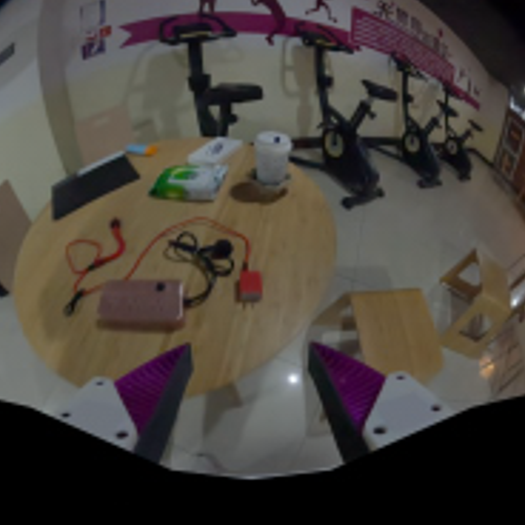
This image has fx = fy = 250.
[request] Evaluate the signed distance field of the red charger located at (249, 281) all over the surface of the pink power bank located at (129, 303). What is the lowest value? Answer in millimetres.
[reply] 97
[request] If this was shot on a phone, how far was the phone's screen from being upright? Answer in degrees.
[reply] 51
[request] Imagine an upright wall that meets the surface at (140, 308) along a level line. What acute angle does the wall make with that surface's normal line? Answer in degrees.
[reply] 3
